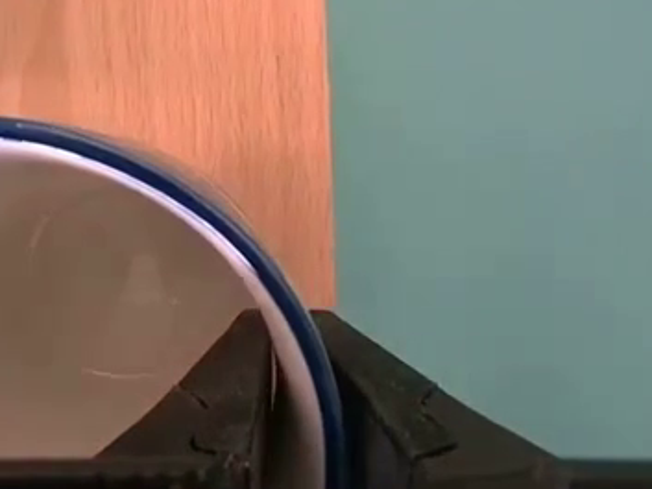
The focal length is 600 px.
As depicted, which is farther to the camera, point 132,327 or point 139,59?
point 139,59

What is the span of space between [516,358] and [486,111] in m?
0.126

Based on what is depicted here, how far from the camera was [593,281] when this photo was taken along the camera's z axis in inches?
12.51

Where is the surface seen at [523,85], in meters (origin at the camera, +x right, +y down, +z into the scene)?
(0.094, -0.077, 0.304)

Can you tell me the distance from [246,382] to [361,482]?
1.8cm

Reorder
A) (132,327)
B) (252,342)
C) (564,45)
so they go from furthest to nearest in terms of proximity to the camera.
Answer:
(564,45)
(132,327)
(252,342)

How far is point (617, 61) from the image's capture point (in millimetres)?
302

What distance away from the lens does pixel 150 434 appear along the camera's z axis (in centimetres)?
6.1

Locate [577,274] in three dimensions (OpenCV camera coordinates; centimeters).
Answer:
(12.2, 1.4, 31.8)

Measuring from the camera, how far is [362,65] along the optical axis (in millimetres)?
304

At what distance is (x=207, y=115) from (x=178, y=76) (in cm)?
1.4

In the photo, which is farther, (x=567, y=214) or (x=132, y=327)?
(x=567, y=214)

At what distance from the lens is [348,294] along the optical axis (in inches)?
12.63

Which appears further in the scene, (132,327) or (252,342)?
(132,327)

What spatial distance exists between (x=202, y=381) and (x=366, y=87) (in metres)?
0.253

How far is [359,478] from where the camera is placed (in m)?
0.075

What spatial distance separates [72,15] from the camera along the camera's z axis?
164 mm

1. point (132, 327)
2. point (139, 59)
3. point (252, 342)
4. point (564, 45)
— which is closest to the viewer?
point (252, 342)

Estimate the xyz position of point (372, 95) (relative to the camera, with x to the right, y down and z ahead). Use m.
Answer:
(0.022, -0.075, 0.306)

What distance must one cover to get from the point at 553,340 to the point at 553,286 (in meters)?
0.028

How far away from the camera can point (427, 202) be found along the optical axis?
1.028 ft

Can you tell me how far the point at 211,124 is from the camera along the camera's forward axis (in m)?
0.169

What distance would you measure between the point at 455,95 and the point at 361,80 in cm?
4.6
